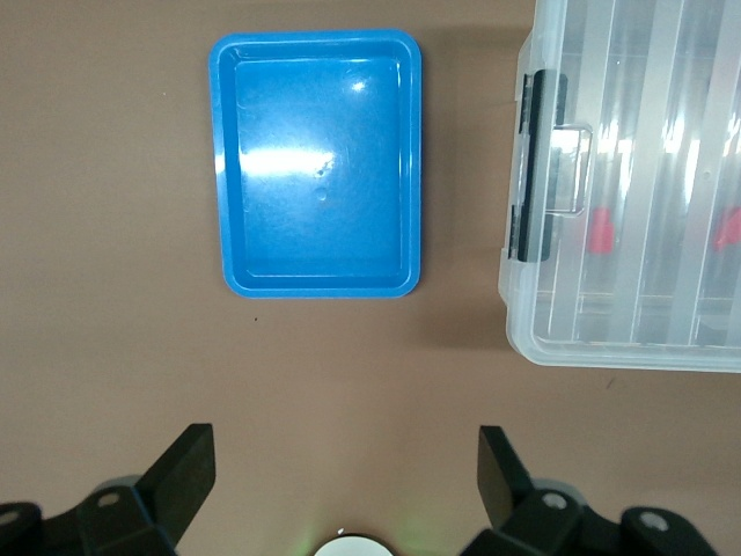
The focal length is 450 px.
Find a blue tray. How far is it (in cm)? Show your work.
Pixel: (320, 287)
Edges: (315, 33), (315, 297)
Apparent size = 297 - 33 = 264 px
Real size ≈ 33.0 cm
Depth = focal length · real size / apparent size = 450 · 33.0 / 264 = 56.2 cm
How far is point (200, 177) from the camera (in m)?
0.607
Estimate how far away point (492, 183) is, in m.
0.599
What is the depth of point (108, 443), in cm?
69.1
